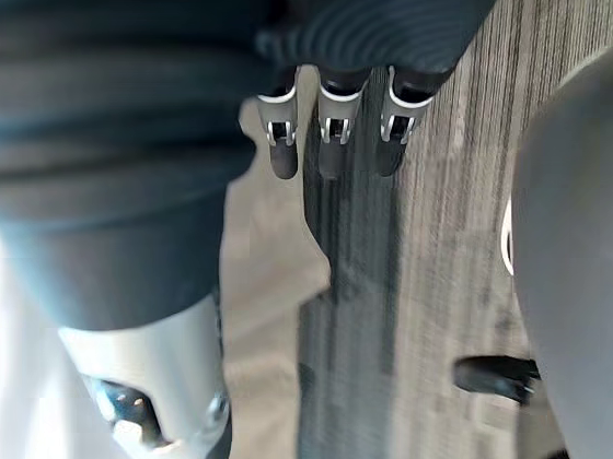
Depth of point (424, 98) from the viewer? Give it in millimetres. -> 119 mm
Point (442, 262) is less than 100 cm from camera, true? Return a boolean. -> True
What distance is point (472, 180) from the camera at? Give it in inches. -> 23.3 in
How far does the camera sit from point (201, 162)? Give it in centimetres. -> 6.0 cm
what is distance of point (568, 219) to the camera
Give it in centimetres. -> 9.3 cm
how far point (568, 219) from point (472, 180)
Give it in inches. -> 21.7 in
